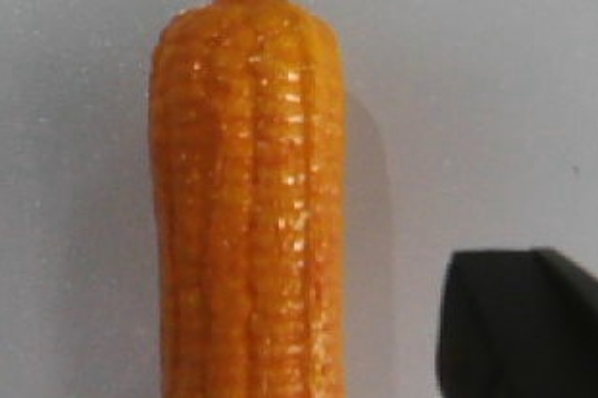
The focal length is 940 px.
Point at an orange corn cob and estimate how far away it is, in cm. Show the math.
Location: (245, 83)
Endpoints: (162, 265), (341, 265)
Span in the image = 341 - 162 = 179 px
Real span ≈ 3.8 cm
Depth = focal length * real span / span in the image = 940 * 3.8 / 179 = 20.0 cm
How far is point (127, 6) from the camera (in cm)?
25.4
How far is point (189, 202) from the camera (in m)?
0.20
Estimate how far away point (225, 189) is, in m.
0.20
